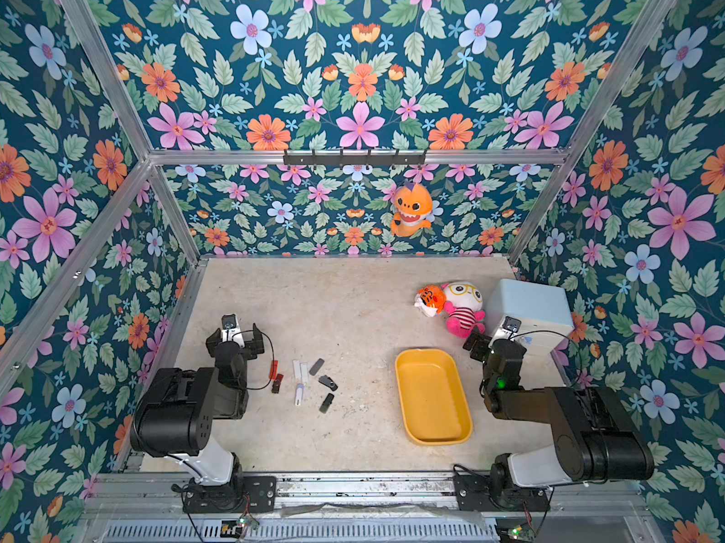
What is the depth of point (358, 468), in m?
0.797
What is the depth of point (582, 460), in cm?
44.1
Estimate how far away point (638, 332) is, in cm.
76.6
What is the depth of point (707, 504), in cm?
62.3
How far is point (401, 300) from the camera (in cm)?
110.8
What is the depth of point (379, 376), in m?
0.937
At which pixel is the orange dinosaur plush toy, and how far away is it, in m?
(413, 205), 0.983 m
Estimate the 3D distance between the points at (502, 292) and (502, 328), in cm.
15.6
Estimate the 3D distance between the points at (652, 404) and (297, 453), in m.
0.807
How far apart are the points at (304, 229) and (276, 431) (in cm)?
65.9
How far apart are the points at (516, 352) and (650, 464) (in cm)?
29.7
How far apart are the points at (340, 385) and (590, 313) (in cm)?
70.7
